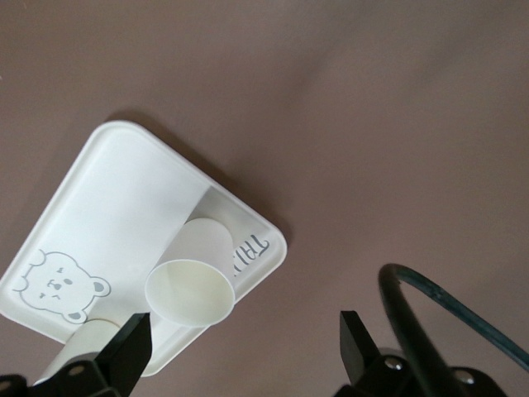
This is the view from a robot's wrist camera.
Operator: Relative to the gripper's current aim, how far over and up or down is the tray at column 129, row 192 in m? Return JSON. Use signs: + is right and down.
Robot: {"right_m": -0.122, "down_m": -0.050}
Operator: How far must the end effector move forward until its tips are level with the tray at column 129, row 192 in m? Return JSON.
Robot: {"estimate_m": 0.156}
